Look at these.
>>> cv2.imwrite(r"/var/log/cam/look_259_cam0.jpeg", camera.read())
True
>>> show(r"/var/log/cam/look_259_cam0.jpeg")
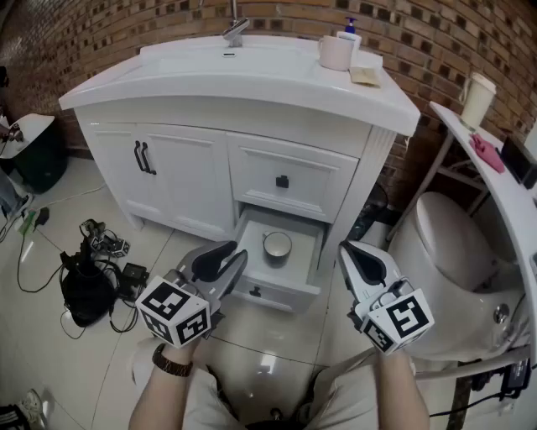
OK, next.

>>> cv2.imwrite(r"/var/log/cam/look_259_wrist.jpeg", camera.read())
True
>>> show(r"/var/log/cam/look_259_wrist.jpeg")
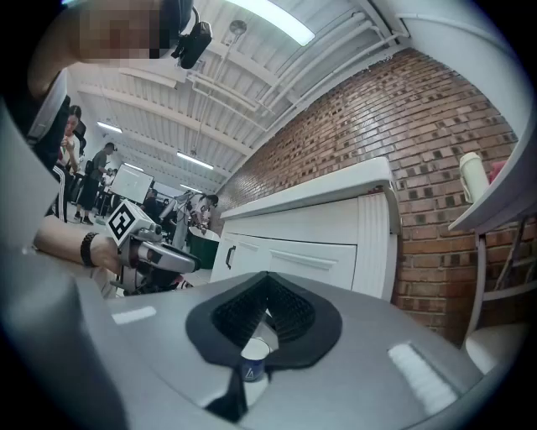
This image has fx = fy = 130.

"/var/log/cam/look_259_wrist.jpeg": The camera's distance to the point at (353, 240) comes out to 0.2 metres.
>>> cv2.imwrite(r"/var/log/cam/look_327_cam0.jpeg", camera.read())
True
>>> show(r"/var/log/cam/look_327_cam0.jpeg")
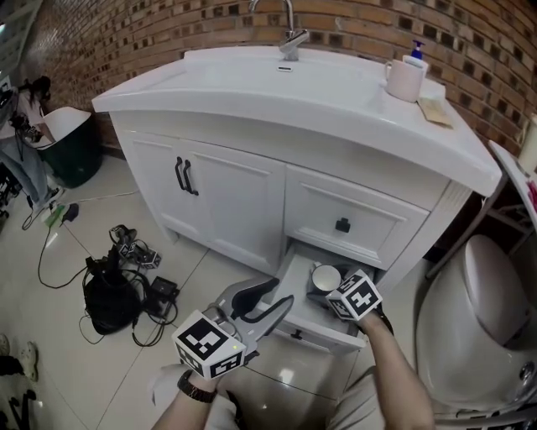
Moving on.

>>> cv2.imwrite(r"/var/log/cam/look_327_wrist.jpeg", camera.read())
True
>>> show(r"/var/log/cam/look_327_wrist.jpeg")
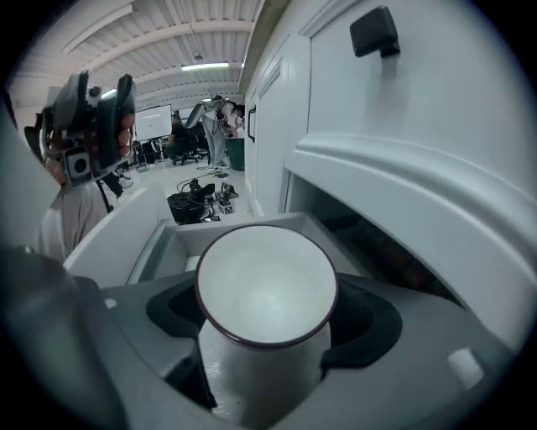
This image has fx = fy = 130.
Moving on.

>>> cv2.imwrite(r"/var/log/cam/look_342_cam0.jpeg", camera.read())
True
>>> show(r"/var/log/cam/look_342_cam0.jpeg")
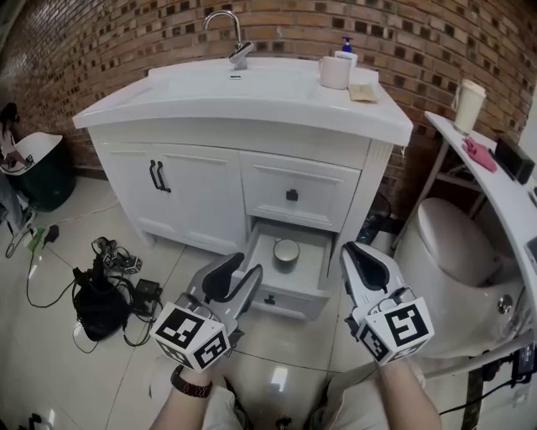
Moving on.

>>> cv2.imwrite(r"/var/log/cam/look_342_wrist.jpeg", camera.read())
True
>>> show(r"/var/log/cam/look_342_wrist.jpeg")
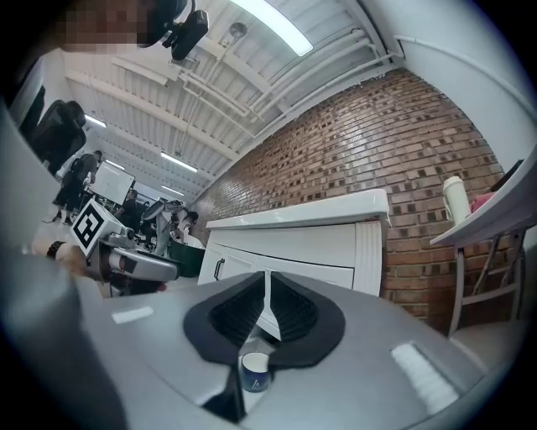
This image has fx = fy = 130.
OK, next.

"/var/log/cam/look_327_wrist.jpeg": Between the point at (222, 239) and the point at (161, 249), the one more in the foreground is the point at (222, 239).
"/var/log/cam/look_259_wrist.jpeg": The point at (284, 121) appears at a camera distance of 1.8 metres.
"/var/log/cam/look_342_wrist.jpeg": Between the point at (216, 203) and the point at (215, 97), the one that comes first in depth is the point at (215, 97).
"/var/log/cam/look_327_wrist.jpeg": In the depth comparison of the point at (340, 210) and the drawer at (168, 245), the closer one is the drawer at (168, 245).
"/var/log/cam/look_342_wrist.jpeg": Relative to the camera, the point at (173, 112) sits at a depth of 1.8 metres.
